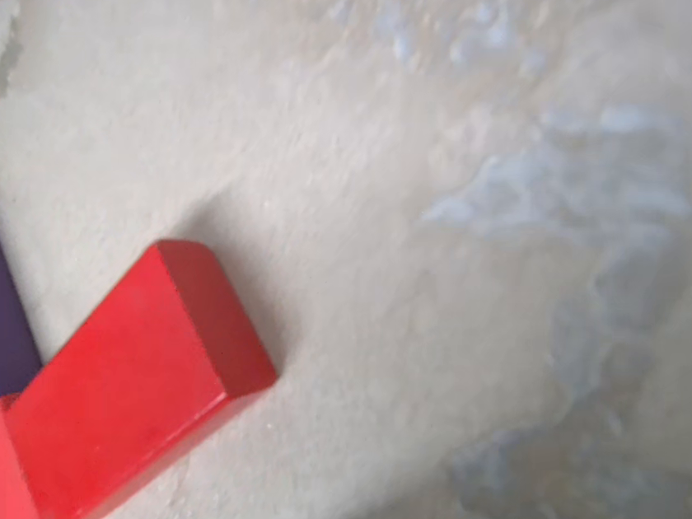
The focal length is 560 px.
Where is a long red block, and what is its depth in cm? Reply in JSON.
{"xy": [161, 364], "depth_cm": 9.7}
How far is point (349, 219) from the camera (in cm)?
9.1
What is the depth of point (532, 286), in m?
0.076
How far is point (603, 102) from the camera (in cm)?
7.0
